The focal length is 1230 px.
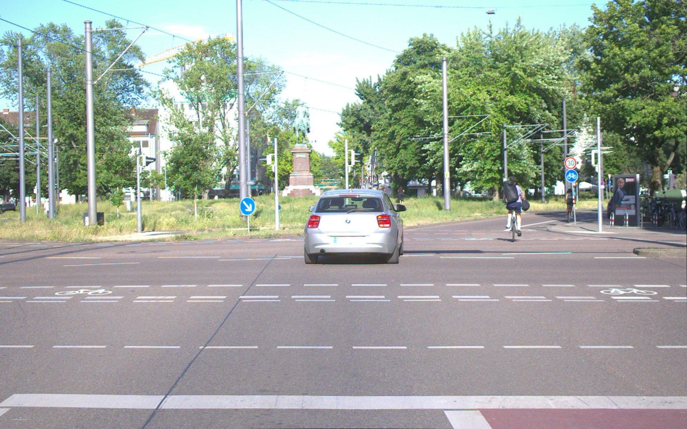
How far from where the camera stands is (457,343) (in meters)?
11.8

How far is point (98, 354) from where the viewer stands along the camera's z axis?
35.9ft

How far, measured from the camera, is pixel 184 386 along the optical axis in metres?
9.40

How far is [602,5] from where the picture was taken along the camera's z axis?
6344 centimetres

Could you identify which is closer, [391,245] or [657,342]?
[657,342]

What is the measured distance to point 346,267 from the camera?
21575mm

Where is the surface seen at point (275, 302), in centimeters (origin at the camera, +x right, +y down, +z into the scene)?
(-83, 116, 1546)

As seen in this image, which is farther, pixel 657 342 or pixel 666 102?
pixel 666 102

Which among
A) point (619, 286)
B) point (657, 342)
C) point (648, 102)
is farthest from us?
point (648, 102)

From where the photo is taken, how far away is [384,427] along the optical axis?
308 inches

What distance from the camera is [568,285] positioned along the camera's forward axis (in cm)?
1788

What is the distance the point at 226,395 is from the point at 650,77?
157 ft

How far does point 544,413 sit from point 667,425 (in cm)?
83

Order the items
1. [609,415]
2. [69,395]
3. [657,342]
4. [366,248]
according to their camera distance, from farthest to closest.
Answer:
[366,248] > [657,342] > [69,395] > [609,415]

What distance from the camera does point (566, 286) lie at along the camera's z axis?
17868 mm

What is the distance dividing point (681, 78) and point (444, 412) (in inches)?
2202

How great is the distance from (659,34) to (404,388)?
1901 inches

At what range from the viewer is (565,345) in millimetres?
11603

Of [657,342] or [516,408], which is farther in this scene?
[657,342]

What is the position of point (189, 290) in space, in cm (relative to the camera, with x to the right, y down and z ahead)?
(-215, 113, 1734)

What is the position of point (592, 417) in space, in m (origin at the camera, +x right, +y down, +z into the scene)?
(1.68, 1.38, 8.18)

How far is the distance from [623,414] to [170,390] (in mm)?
3239

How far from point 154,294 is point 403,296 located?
3.36 metres
